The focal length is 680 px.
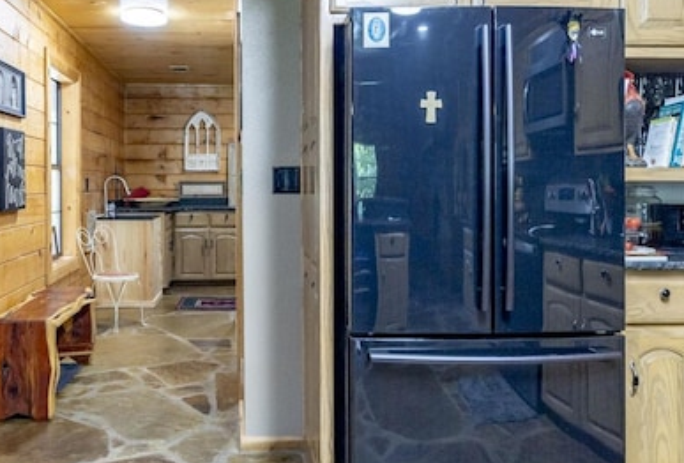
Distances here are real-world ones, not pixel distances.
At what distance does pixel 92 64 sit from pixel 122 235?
159 cm

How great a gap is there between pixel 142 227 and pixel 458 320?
14.7 ft

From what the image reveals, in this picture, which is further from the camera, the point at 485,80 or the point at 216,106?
the point at 216,106

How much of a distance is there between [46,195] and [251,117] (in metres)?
2.31

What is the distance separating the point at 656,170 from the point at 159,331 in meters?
3.75

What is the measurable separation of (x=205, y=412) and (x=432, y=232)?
5.99 feet

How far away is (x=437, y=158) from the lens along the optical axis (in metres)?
2.07

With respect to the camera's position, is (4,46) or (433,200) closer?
(433,200)

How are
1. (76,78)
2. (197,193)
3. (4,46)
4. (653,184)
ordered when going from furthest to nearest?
(197,193), (76,78), (4,46), (653,184)

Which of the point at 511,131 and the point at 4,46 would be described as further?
the point at 4,46

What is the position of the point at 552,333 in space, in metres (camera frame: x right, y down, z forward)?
(0.65, 0.31, 2.15)

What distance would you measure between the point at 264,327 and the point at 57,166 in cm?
325

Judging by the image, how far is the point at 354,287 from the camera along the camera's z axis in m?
2.11

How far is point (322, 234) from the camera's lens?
7.30 ft

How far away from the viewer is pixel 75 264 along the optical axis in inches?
210

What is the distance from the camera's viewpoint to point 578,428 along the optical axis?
215cm

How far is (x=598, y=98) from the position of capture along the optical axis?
2096 mm

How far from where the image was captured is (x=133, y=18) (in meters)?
4.23

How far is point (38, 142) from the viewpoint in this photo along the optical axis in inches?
168

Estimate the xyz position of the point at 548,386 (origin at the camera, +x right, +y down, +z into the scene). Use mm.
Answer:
(629, 468, 2134)

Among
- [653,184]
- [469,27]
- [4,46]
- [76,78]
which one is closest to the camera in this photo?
[469,27]

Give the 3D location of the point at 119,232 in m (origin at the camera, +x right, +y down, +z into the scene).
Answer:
(-1.98, 0.01, 5.99)

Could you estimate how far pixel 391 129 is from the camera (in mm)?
2065
